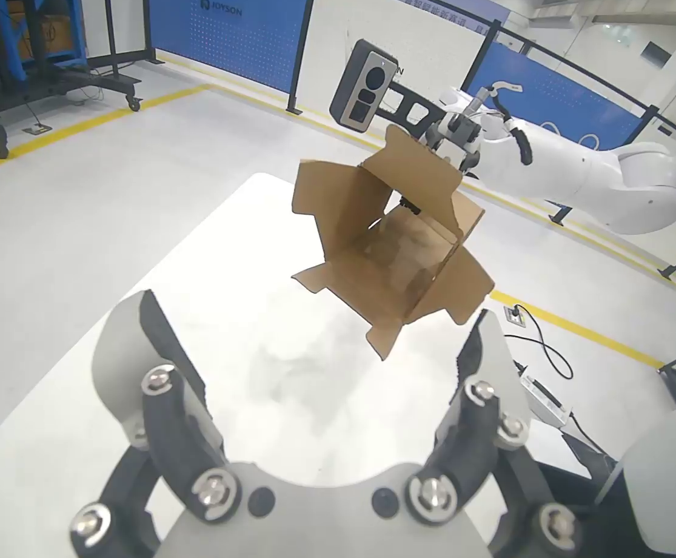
Q1. How far does the carton at (x=381, y=246) lie from the point of view of this shot?
A1. 0.28 m

Q2. which one is more distant the spot at pixel (x=616, y=349) or the spot at pixel (x=162, y=33)
A2. the spot at pixel (x=162, y=33)

Q3. How far back from the lens is the spot at pixel (x=498, y=448)?
A3. 0.07 m

